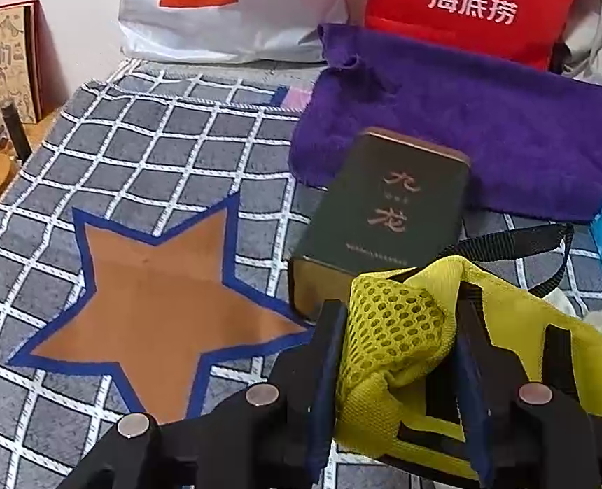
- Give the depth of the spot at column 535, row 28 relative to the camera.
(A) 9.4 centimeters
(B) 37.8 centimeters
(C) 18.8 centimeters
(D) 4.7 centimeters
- (B)
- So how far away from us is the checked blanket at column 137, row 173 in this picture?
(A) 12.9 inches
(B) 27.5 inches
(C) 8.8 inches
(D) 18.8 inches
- (A)
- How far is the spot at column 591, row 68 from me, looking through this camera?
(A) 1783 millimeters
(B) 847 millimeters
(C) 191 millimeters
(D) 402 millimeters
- (D)
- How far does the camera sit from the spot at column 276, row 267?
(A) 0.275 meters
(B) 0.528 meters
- (A)
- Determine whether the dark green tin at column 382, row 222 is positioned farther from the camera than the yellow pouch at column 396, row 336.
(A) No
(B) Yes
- (B)
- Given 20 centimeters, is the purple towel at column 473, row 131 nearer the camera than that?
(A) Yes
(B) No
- (B)
